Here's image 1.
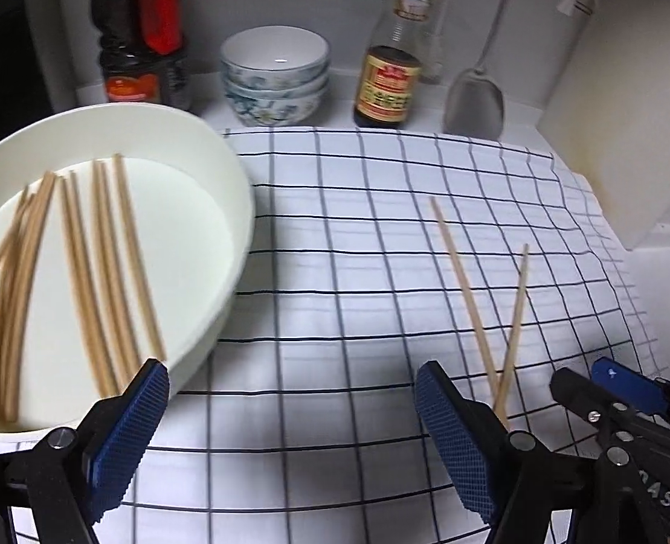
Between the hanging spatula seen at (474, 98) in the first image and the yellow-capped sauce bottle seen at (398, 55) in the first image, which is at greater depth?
Out of the hanging spatula seen at (474, 98) in the first image and the yellow-capped sauce bottle seen at (398, 55) in the first image, the one further from the camera is the hanging spatula.

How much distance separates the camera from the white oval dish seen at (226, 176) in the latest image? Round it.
The depth at the white oval dish seen at (226, 176) in the latest image is 26 cm.

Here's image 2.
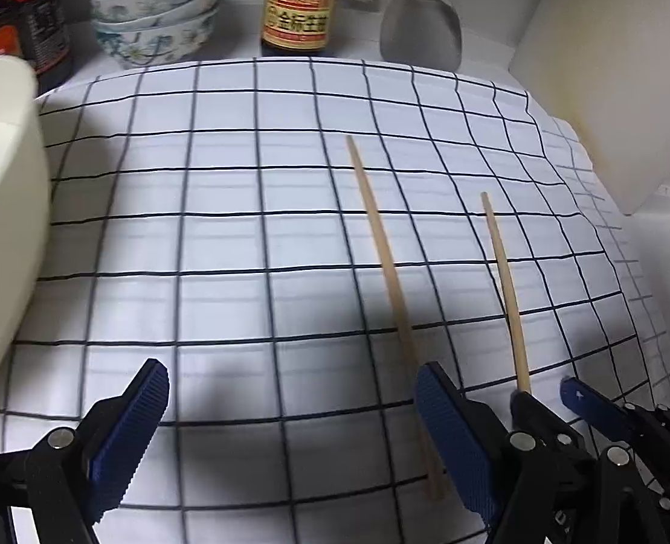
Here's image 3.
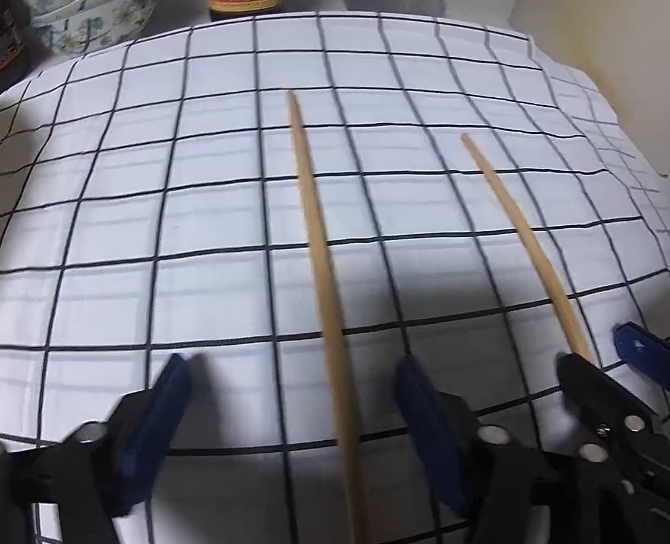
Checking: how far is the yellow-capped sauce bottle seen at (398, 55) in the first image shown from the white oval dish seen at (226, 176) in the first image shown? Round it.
From the yellow-capped sauce bottle seen at (398, 55) in the first image shown to the white oval dish seen at (226, 176) in the first image shown it is 24 cm.

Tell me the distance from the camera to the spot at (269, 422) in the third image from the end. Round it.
Relative to the camera, the spot at (269, 422) in the third image from the end sits at a depth of 22 cm.

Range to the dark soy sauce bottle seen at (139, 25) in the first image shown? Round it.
The depth of the dark soy sauce bottle seen at (139, 25) in the first image shown is 26 cm.

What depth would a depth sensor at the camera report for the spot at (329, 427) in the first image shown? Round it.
From where the picture was taken, the spot at (329, 427) in the first image shown is about 23 cm away.

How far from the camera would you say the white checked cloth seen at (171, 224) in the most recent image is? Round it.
The depth at the white checked cloth seen at (171, 224) in the most recent image is 15 cm.

